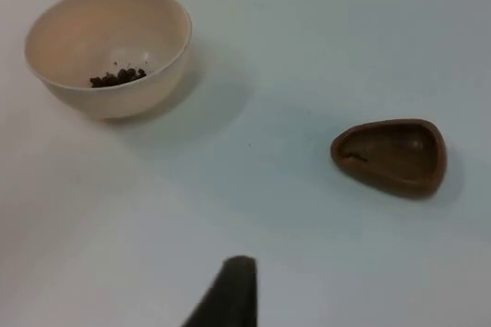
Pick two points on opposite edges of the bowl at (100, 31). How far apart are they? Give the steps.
Real size ≈ 13.9 cm
Edges: (25, 52), (188, 52)
Size in the image = 188 - 25 = 163 px
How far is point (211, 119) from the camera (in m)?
0.524
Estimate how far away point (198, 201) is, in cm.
46.4
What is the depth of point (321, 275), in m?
0.418
